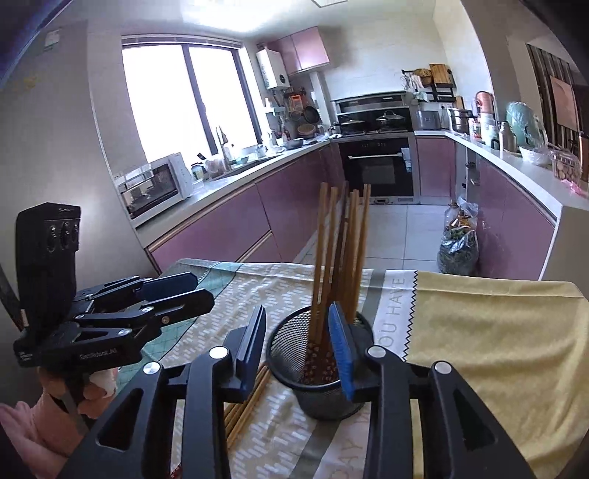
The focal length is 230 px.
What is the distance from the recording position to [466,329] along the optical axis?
20.8 cm

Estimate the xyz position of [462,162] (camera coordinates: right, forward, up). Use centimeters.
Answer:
(129.3, 127.2, 71.5)

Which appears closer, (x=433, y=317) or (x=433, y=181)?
(x=433, y=317)

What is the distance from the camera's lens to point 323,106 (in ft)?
7.691

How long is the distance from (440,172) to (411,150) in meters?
0.377

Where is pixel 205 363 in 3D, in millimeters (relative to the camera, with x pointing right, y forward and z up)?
(-32, 69, -38)

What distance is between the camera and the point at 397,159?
1.942 meters

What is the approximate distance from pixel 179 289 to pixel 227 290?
24.0 centimetres

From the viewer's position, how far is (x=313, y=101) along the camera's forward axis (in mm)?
2373

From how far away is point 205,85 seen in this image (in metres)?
1.510

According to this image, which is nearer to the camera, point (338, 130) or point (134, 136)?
point (134, 136)

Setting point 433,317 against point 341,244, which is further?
point 433,317

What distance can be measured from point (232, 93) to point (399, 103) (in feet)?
5.973

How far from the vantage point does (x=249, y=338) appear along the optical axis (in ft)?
0.291

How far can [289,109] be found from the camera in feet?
7.600

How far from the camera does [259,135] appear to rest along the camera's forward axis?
2205mm

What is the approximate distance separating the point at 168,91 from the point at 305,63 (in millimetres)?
1618

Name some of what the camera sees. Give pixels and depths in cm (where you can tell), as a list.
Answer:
- upright chopsticks [339,258]: 18.2 cm
- loose chopsticks [249,404]
- cup [320,369]: 18.2 cm
